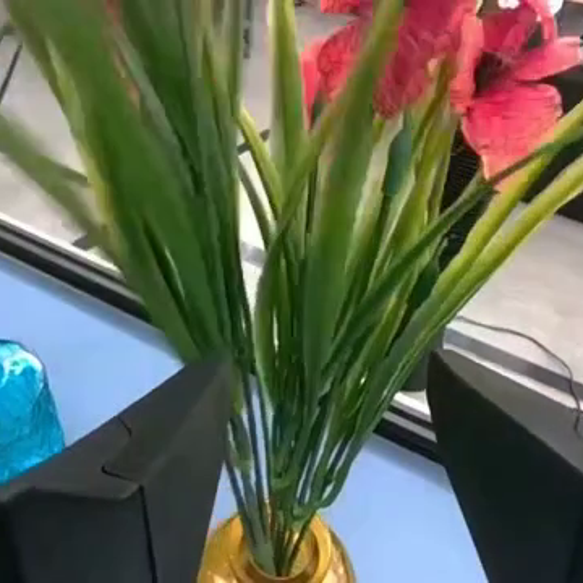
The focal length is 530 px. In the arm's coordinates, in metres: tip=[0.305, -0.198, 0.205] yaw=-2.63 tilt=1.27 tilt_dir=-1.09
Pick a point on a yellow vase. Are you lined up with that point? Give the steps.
Yellow vase: pixel (329, 553)
Going straight down, the gripper lands at: (304, 559)
Error right in the image ~ 0.008 m
Error up in the image ~ 0.005 m
Image right, in the arm's axes = (cos(yaw), sin(yaw)) = (cos(-2.63), sin(-2.63)) = (-0.872, -0.490)
Image up, in the arm's axes = (-sin(yaw), cos(yaw)) = (0.490, -0.872)
Move = error right * image right + error up * image up = 0.008 * (-0.872, -0.490) + 0.005 * (0.490, -0.872) = (-0.005, -0.008) m
Goal = tip + move = (0.305, -0.198) + (-0.005, -0.008) = (0.300, -0.206) m
Distance to move = sqrt((-0.005)**2 + (-0.008)**2) = 0.009 m
Lined up (within 0.02 m)? 0.009 < 0.02, so yes
